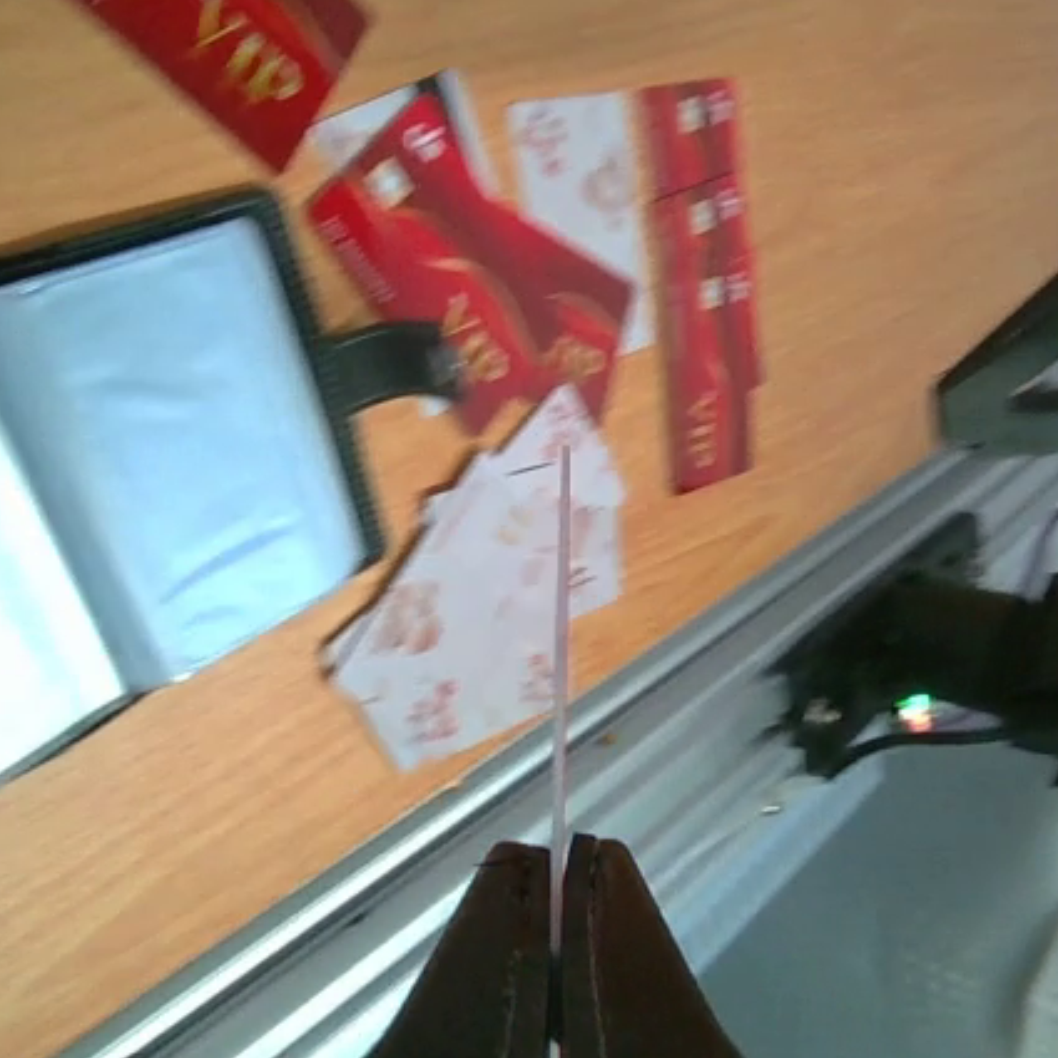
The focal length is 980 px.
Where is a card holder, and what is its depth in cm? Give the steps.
Location: (155, 379)
Edges: (13, 257), (132, 699)
Apparent size = √((132 - 13)² + (699 - 257)²) = 458 px
Real size ≈ 10.1 cm
Depth = focal length × real size / apparent size = 980 × 10.1 / 458 = 21.6 cm
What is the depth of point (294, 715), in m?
0.273
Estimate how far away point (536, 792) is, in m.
0.354
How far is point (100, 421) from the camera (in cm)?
21.2
